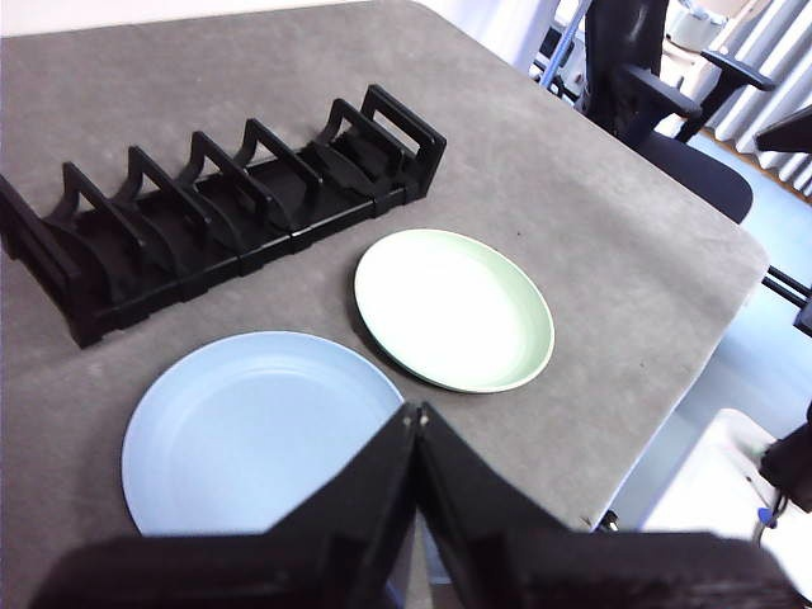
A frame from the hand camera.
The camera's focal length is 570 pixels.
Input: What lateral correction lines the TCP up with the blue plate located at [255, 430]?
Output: Measured left/right from the fingertips, the blue plate located at [255, 430] sits 11.6 cm to the left.
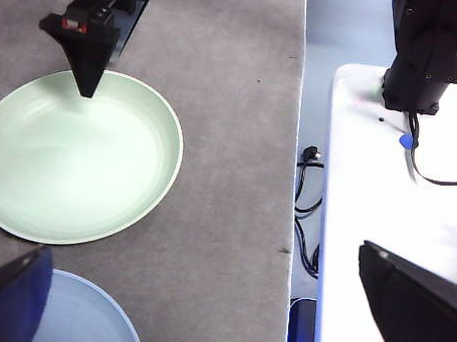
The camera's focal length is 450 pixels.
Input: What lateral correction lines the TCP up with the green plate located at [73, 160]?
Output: Measured left/right from the fingertips, the green plate located at [73, 160] sits 13.2 cm to the left.
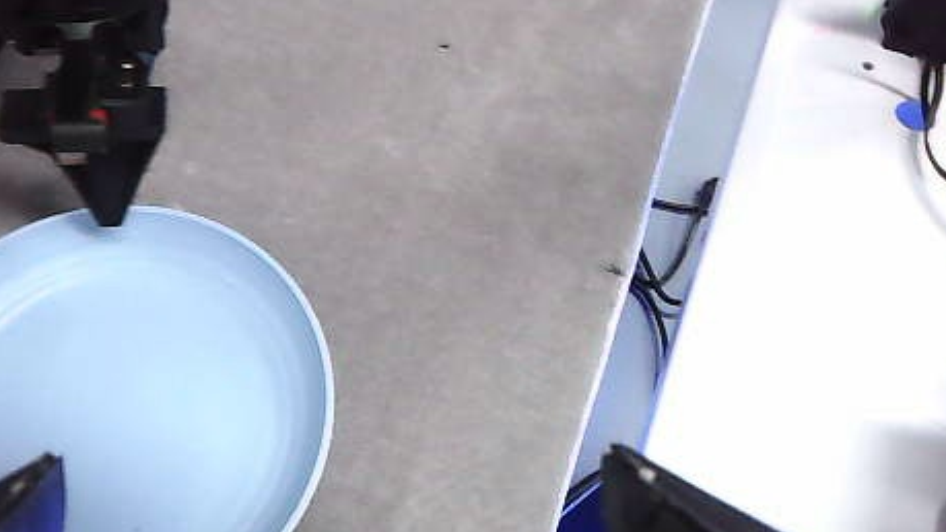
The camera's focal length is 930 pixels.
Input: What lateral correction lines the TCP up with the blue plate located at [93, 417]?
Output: Measured left/right from the fingertips, the blue plate located at [93, 417] sits 10.8 cm to the left.
